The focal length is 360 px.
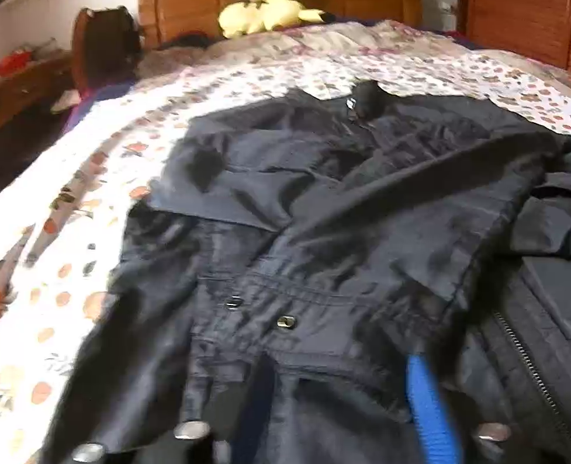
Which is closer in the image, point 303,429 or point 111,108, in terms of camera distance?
point 303,429

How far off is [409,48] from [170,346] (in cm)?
138.3

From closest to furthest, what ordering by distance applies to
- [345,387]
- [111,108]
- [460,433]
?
[460,433] → [345,387] → [111,108]

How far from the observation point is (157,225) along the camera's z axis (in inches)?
12.55

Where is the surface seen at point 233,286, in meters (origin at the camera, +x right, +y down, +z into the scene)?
(-0.035, 0.035, 0.234)

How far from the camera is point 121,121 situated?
782 mm

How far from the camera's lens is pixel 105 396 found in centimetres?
16.2

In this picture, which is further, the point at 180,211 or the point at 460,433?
the point at 180,211

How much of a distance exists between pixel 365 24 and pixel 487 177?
1.594 m

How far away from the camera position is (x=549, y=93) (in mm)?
589

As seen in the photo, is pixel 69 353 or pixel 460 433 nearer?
pixel 460 433

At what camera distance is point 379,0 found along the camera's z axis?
5.282 ft

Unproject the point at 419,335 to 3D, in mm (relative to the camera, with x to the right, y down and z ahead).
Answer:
(64, 49, 159)

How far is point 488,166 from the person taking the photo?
0.285 meters

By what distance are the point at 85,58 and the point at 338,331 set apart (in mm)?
1305

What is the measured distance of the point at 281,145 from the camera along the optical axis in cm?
38.6

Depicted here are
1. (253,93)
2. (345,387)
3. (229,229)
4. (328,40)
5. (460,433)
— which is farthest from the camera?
(328,40)

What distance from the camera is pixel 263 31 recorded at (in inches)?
58.55

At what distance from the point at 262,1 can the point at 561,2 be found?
130.9cm

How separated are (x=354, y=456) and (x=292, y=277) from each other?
114mm

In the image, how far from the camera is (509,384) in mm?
136

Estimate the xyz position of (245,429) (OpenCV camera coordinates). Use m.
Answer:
(-0.012, 0.048, 0.079)

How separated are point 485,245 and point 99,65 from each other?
1420mm
